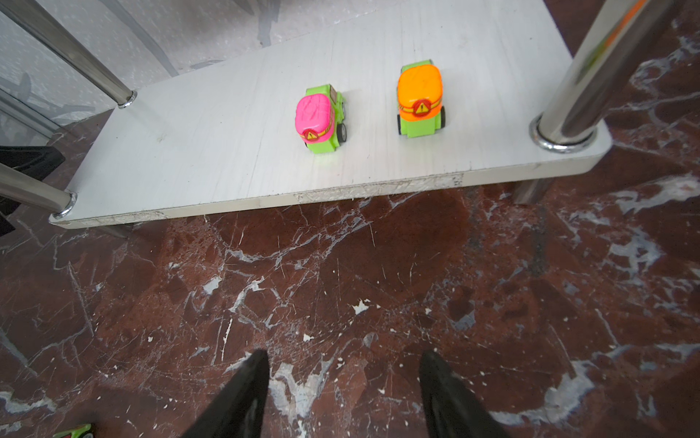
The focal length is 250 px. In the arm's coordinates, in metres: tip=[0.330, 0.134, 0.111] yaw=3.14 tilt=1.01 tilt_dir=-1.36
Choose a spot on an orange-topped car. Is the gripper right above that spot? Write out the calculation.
Orange-topped car: at (419, 101)
Spot straight below the gripper: (382, 364)
Offset right in the image ≈ 0.049 m
Offset up in the image ≈ 0.122 m
Image right, in the arm's axes = (cos(yaw), sin(yaw)) = (cos(3.14), sin(3.14)) = (-1.000, 0.002)
Image up, in the arm's axes = (-sin(yaw), cos(yaw)) = (-0.002, -1.000)
Move = offset right × image right + offset up × image up = 0.049 × (-1.000, 0.002) + 0.122 × (-0.002, -1.000) = (-0.049, -0.122) m
New position = tip + move = (0.330, 0.134) + (-0.049, -0.122) = (0.281, 0.012) m
Length of the move = √((-0.049)² + (-0.122)²) = 0.131 m
Lined up (within 0.02 m)? 0.131 ≥ 0.02, so no
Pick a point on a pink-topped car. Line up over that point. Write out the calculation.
Pink-topped car: at (320, 117)
Spot straight below the gripper: (382, 364)
Offset right in the image ≈ -0.012 m
Offset up in the image ≈ 0.133 m
Image right, in the arm's axes = (cos(yaw), sin(yaw)) = (cos(3.14), sin(3.14)) = (-1.000, 0.002)
Image up, in the arm's axes = (-sin(yaw), cos(yaw)) = (-0.002, -1.000)
Move = offset right × image right + offset up × image up = -0.012 × (-1.000, 0.002) + 0.133 × (-0.002, -1.000) = (0.012, -0.133) m
New position = tip + move = (0.330, 0.134) + (0.012, -0.133) = (0.342, 0.001) m
Length of the move = √(0.012² + (-0.133)²) = 0.134 m
Already lined up (within 0.02 m)? 0.134 ≥ 0.02, so no
